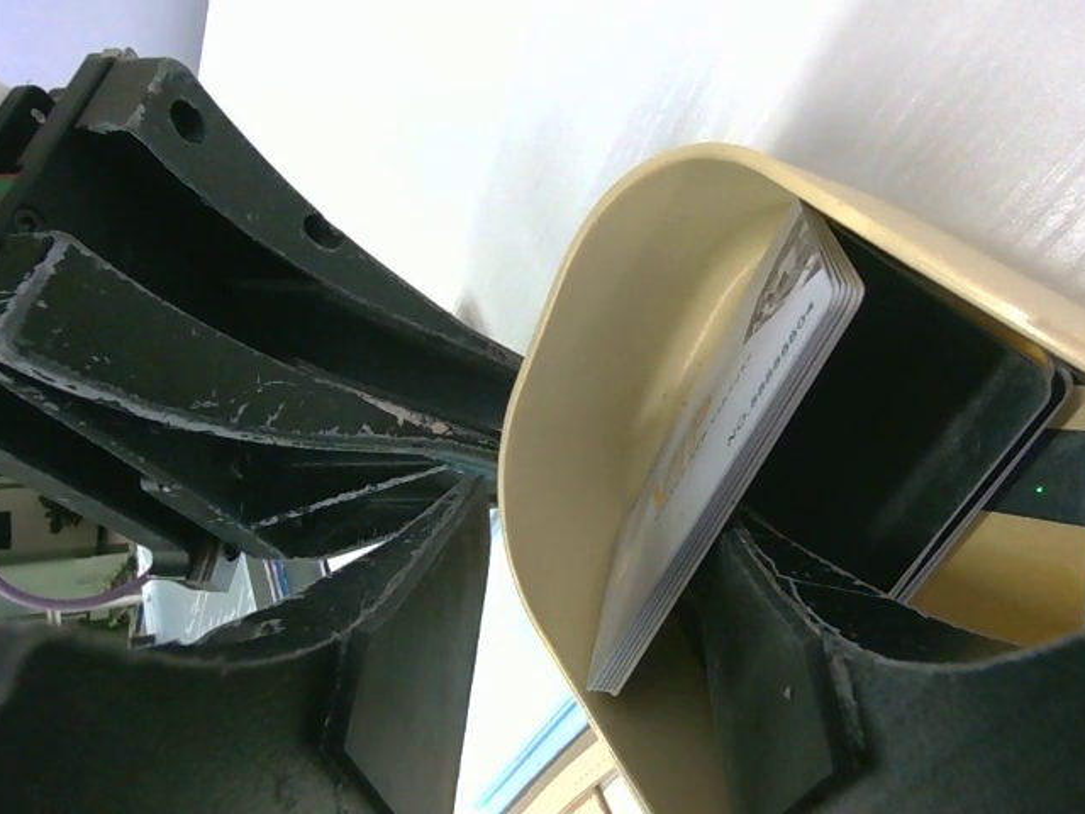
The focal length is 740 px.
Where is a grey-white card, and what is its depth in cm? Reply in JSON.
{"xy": [724, 433], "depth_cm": 11.4}
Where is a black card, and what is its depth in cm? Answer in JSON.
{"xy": [901, 426], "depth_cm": 11.7}
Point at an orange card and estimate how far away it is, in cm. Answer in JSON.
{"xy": [1001, 577], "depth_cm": 10.5}
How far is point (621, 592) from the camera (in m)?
0.140
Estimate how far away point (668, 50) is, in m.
0.182
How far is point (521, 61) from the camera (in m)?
0.235
